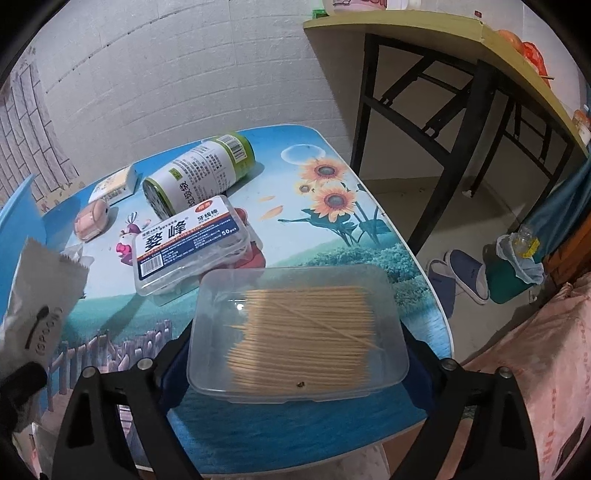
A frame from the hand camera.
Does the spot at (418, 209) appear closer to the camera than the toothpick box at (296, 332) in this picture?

no

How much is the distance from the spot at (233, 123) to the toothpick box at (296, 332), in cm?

Close to 73.1 cm.

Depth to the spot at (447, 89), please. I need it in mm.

I'd estimate 315 mm.

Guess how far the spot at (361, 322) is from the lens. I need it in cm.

Depth: 9.1 cm.

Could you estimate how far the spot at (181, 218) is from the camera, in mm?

Roughly 140 mm from the viewpoint.

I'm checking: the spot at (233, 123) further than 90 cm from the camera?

no

